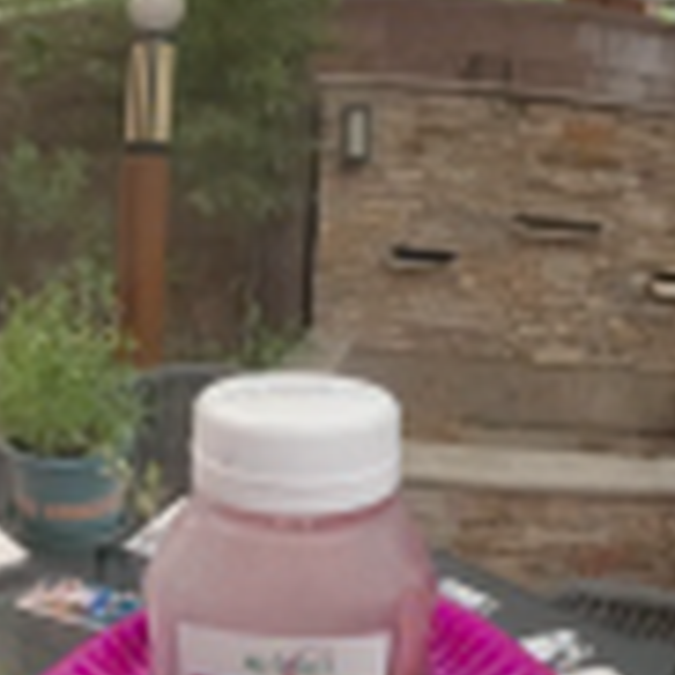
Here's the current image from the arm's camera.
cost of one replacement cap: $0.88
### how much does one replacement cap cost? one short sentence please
one replacement cap costs $0.88.

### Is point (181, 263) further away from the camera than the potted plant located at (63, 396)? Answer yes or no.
Yes

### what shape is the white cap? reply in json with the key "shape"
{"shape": "short cylinder"}

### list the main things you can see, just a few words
bottle, potted plant, stone wall, post, pink basket

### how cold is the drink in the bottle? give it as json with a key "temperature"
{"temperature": "can't tell from the photo"}

